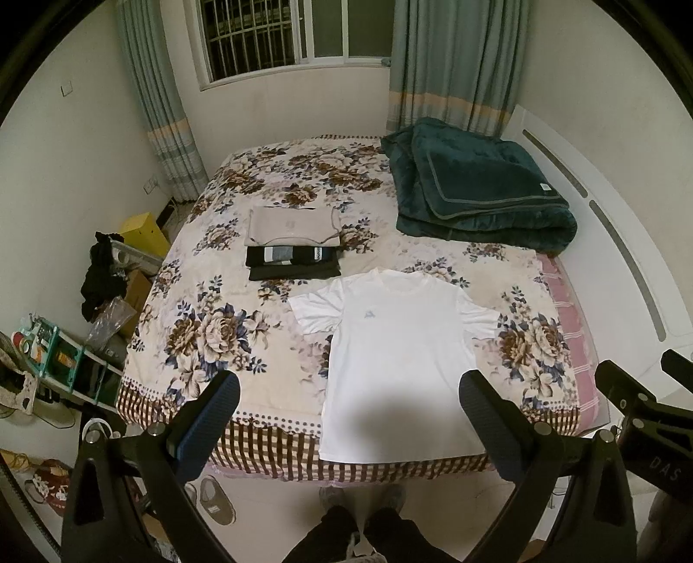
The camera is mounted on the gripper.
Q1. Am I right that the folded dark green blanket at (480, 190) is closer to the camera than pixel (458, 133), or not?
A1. yep

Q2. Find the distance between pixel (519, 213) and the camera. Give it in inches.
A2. The camera is 34.1 inches from pixel (519, 213).

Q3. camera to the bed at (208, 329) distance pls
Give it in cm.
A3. Close to 80.9 centimetres.

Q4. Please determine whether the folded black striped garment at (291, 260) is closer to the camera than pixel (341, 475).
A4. nope

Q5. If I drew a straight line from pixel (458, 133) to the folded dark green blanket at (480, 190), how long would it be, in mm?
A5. Looks like 659 millimetres.

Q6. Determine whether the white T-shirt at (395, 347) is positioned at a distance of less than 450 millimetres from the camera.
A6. nope

